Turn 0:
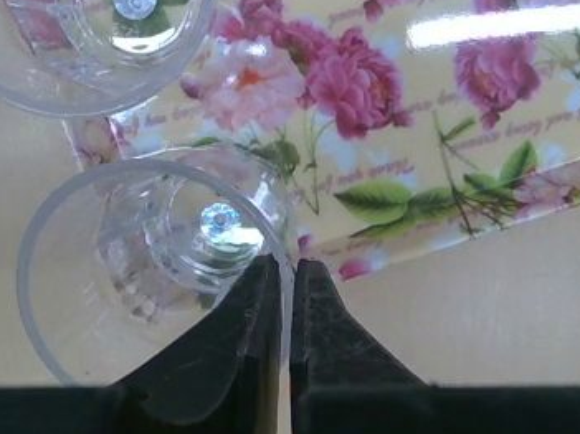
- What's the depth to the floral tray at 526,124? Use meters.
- Roughly 0.22 m
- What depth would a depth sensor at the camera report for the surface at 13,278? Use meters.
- Roughly 0.22 m
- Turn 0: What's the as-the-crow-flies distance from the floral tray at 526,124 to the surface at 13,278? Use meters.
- Roughly 0.18 m
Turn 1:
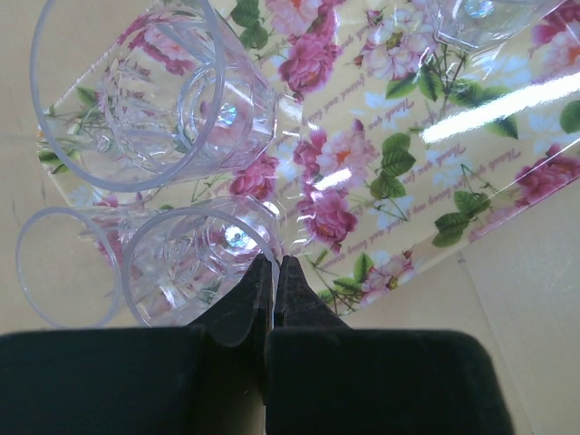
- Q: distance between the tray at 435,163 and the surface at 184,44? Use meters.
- Roughly 0.16 m
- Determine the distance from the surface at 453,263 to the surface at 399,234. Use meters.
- Roughly 0.03 m
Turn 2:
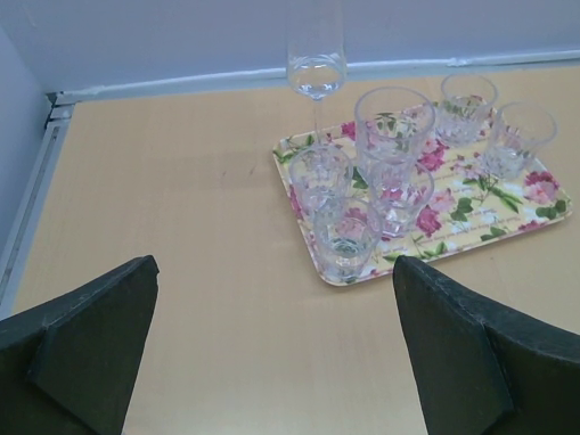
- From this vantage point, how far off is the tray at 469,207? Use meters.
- Roughly 0.50 m
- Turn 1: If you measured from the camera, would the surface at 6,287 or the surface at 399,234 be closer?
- The surface at 399,234
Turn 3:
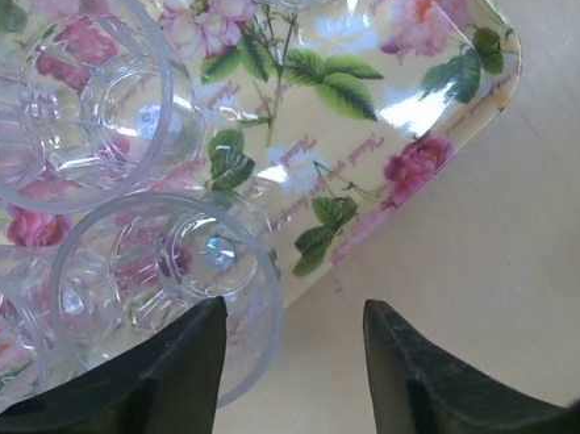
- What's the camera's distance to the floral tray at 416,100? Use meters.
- Roughly 0.20 m
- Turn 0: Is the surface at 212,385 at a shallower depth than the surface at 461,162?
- Yes
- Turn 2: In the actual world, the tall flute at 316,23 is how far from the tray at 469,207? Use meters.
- Roughly 0.27 m
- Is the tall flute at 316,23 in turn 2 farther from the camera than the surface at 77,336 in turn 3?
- Yes
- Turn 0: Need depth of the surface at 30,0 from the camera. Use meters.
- Roughly 0.20 m
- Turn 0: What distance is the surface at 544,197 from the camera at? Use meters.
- Roughly 0.22 m
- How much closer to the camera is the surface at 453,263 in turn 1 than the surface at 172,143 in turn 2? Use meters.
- 0.39 m
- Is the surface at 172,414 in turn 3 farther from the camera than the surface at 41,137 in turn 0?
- No
